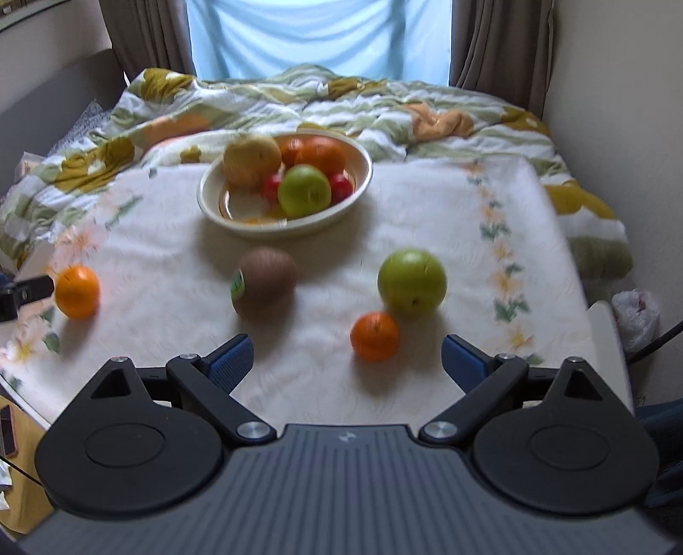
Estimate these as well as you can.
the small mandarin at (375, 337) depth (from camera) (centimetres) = 21.0
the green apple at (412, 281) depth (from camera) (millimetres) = 221
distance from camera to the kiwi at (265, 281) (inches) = 9.0
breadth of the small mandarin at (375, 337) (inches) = 1.4
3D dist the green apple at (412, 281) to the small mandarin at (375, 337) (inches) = 1.9
